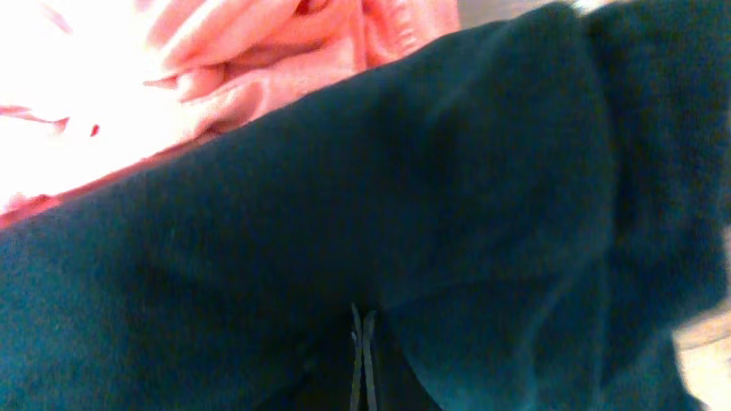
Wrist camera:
The camera is separated from the spot at column 244, row 311 by 9.4 cm.
The camera is separated from the spot at column 175, row 290 by 9.0 cm.
The camera is separated from the spot at column 235, row 254 by 9.4 cm.
The camera is separated from the spot at column 299, row 378 by 9.8 cm.
The camera is separated from the spot at column 393, row 364 by 6.5 cm.
The camera is separated from the spot at column 130, row 323 by 8.8 cm.
Judging by eye, the spot at column 279, row 295 is 9.6 cm from the camera.
